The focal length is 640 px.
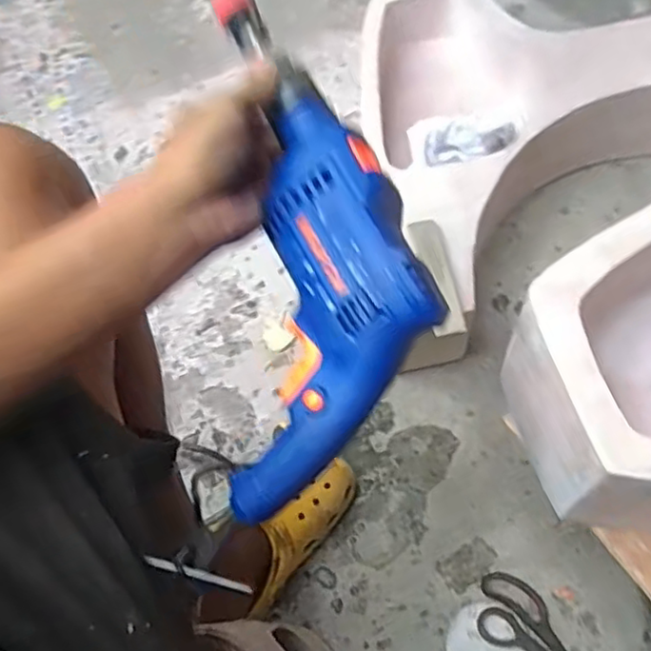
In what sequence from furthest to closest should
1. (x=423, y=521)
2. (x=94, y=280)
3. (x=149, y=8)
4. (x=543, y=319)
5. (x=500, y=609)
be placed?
1. (x=149, y=8)
2. (x=423, y=521)
3. (x=500, y=609)
4. (x=543, y=319)
5. (x=94, y=280)

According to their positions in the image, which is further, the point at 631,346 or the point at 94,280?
the point at 631,346

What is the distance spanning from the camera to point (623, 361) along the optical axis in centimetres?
47.4

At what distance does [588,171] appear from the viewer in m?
0.992

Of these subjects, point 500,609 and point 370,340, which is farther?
point 500,609

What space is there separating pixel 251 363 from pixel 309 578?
0.297 metres

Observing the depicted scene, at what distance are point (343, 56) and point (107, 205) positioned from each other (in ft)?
2.925

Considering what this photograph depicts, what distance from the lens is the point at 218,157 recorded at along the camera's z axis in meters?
0.398

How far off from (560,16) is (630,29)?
0.285m

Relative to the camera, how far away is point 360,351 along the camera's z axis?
0.402 meters

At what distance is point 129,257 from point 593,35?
0.841 meters

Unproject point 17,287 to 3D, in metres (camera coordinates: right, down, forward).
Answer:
(-0.161, -0.017, 0.369)

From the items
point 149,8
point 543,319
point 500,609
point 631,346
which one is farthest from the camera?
point 149,8

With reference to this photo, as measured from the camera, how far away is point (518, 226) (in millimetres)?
961

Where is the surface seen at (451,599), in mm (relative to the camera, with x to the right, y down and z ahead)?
(146, 319, 699)

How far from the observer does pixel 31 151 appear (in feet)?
1.603

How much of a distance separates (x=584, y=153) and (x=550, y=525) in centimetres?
56.5

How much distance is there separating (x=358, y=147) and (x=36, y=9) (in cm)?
110.3

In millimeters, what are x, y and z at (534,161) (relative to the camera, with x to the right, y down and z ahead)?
(293, -224, 901)

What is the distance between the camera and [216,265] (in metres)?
0.959

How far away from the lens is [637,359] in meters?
0.475

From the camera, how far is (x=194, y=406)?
0.861 m

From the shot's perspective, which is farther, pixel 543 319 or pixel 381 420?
pixel 381 420
